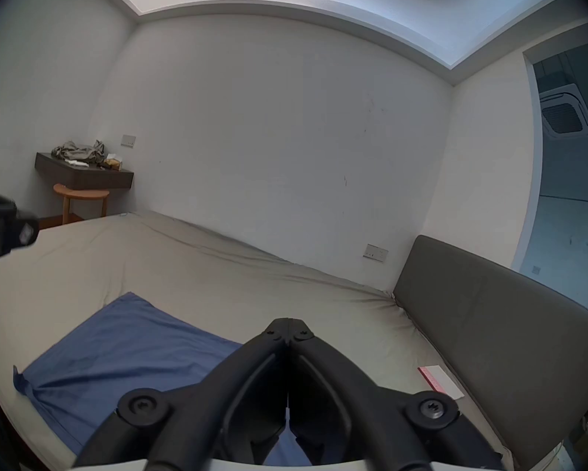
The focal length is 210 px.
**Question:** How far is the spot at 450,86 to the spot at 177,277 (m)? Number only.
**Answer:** 2.352

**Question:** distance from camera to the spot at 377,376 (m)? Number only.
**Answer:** 0.579

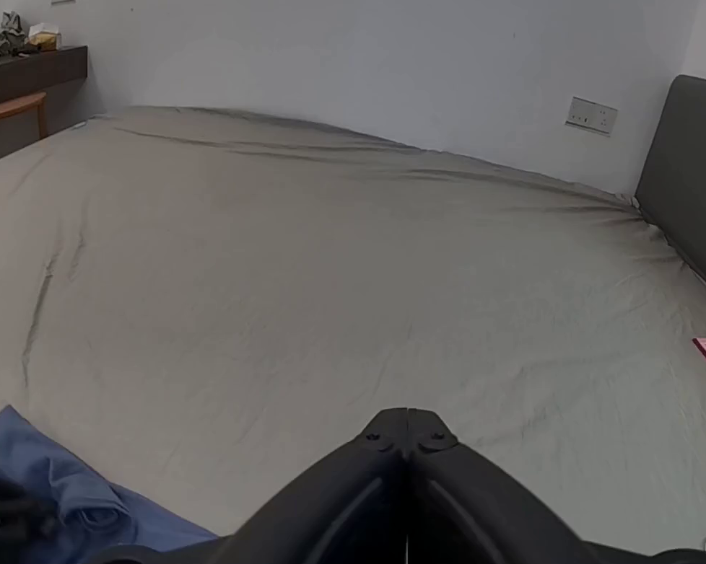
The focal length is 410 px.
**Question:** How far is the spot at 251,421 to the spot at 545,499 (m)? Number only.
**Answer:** 0.325

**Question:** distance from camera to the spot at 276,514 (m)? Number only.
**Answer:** 0.069

